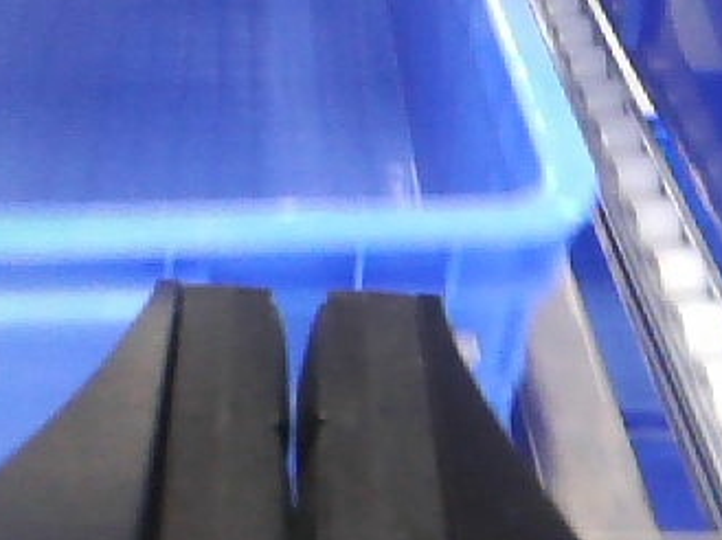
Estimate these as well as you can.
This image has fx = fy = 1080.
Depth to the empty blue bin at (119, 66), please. around 59.9 cm
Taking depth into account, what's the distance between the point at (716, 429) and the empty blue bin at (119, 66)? around 35.5 cm
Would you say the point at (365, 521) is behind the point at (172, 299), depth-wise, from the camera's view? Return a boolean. false
